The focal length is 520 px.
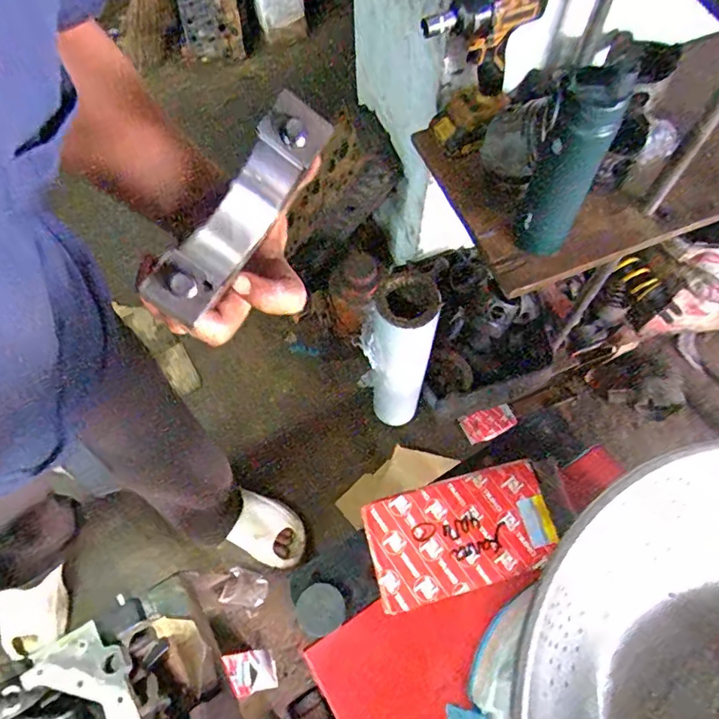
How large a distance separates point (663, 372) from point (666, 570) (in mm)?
980

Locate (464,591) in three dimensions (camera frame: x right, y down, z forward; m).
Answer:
(0.087, 0.191, 0.431)

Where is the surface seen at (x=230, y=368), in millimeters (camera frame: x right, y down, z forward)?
(-334, 24, 1350)

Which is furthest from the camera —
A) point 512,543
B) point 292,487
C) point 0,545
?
point 292,487

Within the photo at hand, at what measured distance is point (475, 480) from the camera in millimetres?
459

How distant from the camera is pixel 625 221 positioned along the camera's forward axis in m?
0.853

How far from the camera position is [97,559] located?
1.132 m

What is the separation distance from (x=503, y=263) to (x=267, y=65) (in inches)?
60.04

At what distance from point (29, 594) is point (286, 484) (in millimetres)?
572

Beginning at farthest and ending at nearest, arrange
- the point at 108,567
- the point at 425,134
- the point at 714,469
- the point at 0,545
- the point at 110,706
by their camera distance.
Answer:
the point at 108,567 → the point at 425,134 → the point at 0,545 → the point at 110,706 → the point at 714,469

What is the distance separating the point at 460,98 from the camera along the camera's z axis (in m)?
0.807

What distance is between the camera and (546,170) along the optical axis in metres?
0.708

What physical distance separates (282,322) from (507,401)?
0.589m

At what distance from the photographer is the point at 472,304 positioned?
1161 millimetres

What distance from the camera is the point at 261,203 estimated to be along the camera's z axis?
260 millimetres

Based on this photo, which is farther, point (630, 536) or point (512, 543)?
point (512, 543)

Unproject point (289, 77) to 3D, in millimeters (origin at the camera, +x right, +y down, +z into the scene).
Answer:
(-250, -1011, 1873)

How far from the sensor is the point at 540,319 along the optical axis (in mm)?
1184

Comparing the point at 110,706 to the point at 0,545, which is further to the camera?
the point at 0,545

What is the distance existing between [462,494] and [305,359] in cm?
90.0

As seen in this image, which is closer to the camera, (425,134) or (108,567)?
(425,134)

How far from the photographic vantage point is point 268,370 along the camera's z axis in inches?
52.88

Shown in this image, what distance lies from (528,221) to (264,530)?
2.684 feet
